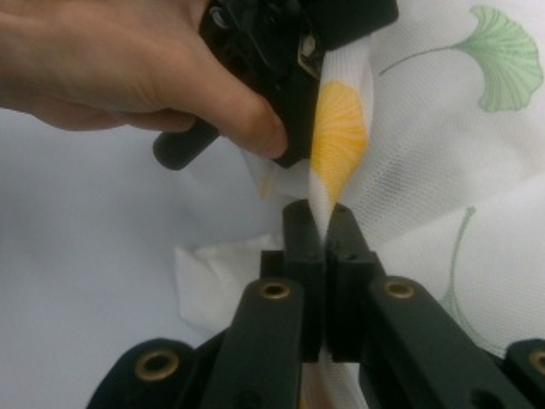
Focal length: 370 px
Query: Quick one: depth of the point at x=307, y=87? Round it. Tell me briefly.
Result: I'd say 15 cm.
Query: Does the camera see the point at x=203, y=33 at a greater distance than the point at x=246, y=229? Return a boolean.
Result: false
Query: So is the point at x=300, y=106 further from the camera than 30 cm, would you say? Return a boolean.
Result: false
